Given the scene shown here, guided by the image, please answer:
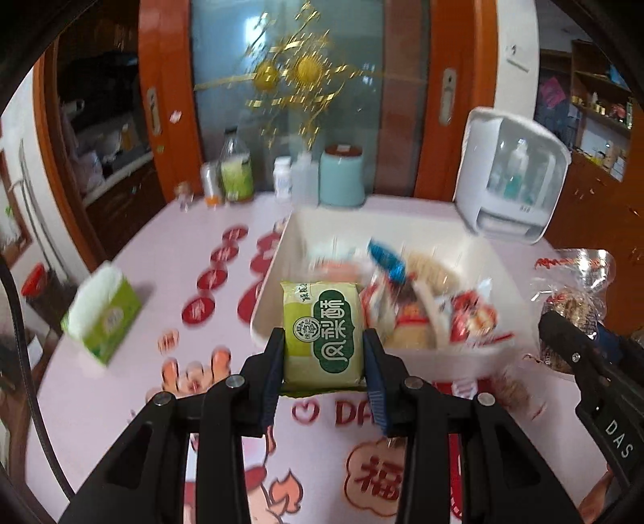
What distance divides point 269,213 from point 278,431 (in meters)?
0.453

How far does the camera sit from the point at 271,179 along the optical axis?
0.646m

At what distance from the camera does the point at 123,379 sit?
0.780ft

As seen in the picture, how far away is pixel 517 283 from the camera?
0.376 meters

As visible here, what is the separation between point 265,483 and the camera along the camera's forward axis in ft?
0.570

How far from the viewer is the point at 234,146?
1.624ft

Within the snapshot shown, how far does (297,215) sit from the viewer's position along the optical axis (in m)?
0.379

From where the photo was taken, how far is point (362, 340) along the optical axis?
0.369ft

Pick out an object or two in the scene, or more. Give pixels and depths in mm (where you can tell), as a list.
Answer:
- white bin (407, 359)
- green pastry packet (322, 333): 114 mm
- tabletop (133, 387): 233 mm

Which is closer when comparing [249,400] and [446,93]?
[249,400]

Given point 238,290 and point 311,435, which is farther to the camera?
point 238,290

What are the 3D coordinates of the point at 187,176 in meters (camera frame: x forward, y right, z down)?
(0.610, -0.387, -0.282)

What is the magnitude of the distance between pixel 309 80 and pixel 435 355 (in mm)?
603

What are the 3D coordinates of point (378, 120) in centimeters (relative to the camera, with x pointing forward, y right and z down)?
(52.7, 14.6, -38.4)

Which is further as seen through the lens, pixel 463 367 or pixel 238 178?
pixel 238 178

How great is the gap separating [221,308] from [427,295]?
0.933 ft

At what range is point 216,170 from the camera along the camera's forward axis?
0.527m

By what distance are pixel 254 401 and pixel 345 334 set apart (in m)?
0.056
